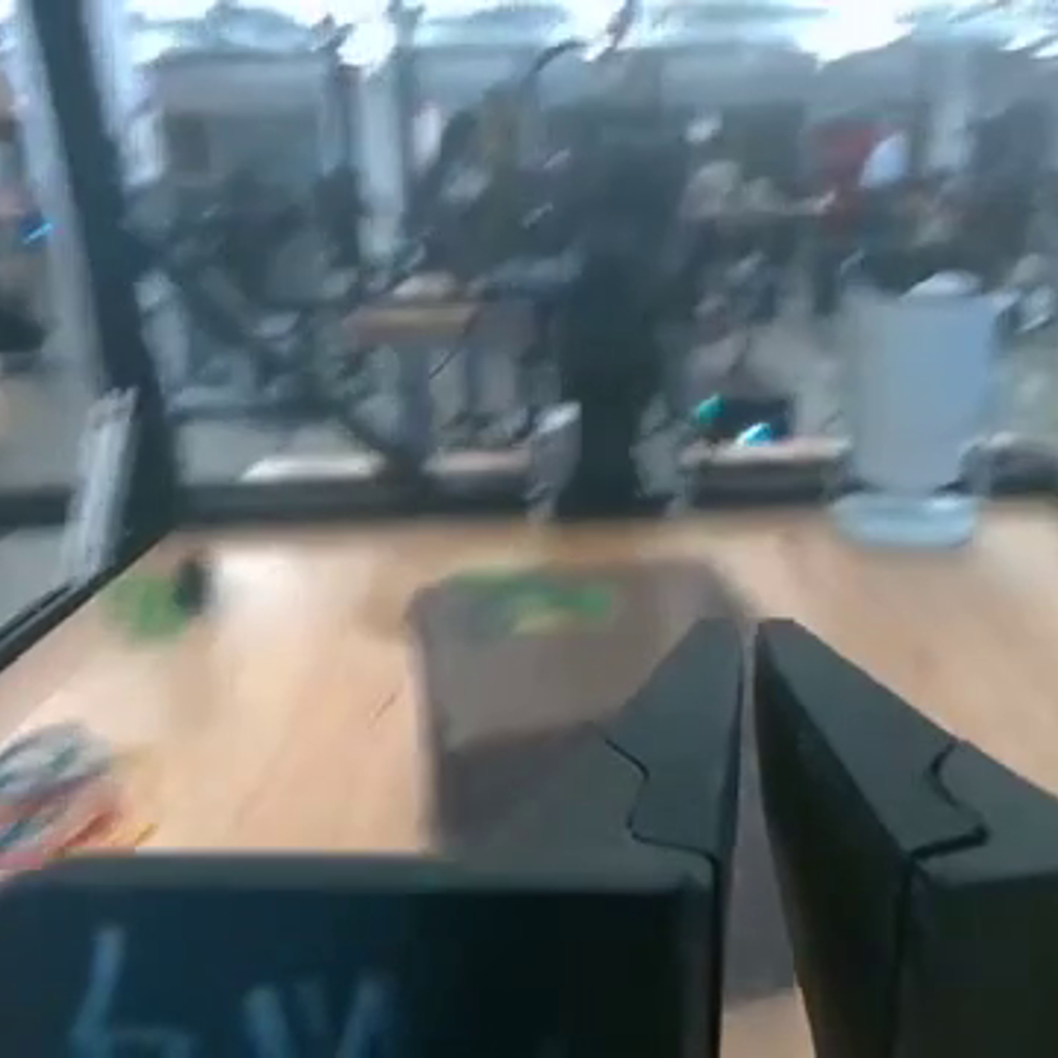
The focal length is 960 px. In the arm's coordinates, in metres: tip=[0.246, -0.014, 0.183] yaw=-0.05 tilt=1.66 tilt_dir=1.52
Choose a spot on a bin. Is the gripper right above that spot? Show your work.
Bin: at (568, 692)
Going straight down, the gripper lands: below the picture
Error right in the picture: about -0.052 m
Error up in the picture: about 0.310 m
Picture right, in the arm's axes = (cos(yaw), sin(yaw)) = (cos(-0.05), sin(-0.05)) = (0.999, -0.050)
Picture up, in the arm's axes = (-sin(yaw), cos(yaw)) = (0.050, 0.999)
Move = error right * picture right + error up * picture up = -0.052 * (0.999, -0.050) + 0.310 * (0.050, 0.999) = (-0.036, 0.312) m
New position = tip + move = (0.246, -0.014) + (-0.036, 0.312) = (0.210, 0.298) m
Distance to move = sqrt((-0.036)^2 + 0.312^2) = 0.314 m
Lined up (within 0.02 m)? 0.314 >= 0.02, so no
